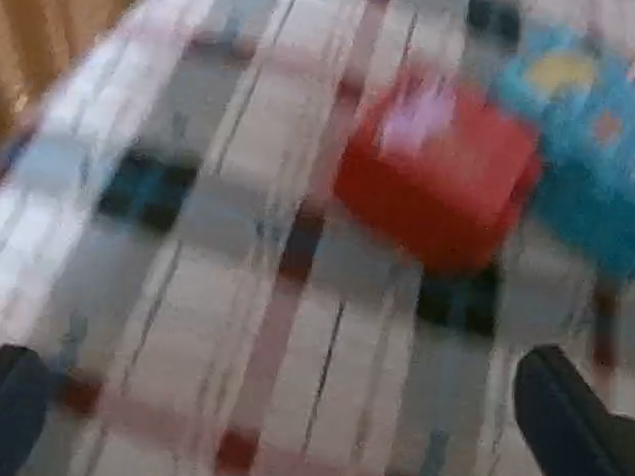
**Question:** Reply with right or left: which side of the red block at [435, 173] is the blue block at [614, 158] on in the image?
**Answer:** right

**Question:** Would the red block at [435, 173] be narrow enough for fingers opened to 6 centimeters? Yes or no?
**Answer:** yes

